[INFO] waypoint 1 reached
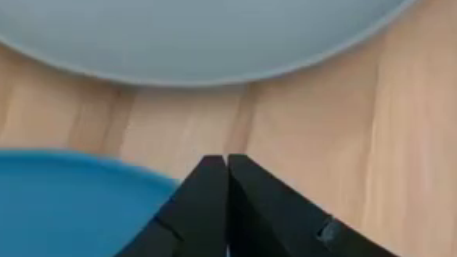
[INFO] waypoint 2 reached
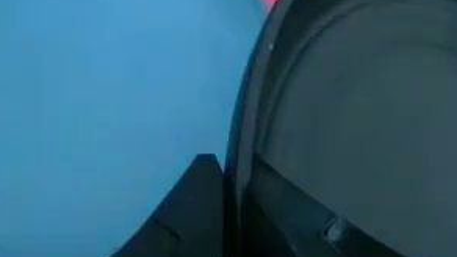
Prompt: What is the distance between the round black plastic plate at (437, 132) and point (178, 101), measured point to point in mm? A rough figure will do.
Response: 164 mm

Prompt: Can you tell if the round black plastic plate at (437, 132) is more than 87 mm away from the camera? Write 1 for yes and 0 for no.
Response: 1

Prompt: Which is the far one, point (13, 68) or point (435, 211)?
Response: point (13, 68)

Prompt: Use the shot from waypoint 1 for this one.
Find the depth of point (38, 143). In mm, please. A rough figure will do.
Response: 186 mm

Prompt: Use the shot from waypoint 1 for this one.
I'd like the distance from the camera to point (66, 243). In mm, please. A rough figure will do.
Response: 179 mm

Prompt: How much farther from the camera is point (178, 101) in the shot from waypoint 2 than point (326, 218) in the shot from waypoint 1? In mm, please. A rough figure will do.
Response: 212 mm

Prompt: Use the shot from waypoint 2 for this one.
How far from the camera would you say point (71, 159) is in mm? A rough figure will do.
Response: 257 mm

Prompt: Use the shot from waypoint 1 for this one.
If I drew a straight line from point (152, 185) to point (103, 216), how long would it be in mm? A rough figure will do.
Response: 21 mm

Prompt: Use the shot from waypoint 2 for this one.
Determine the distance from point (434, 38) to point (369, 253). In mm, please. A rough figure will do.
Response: 113 mm

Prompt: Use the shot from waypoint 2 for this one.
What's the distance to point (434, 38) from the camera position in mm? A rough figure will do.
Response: 162 mm

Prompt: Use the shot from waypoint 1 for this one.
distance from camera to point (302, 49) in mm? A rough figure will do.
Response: 197 mm

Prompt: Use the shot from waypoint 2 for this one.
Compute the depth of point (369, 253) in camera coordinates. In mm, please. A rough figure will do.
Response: 68 mm

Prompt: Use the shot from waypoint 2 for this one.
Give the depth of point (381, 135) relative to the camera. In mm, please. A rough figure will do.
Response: 146 mm

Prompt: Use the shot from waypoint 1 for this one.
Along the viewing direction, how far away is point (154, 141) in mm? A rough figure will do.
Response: 192 mm

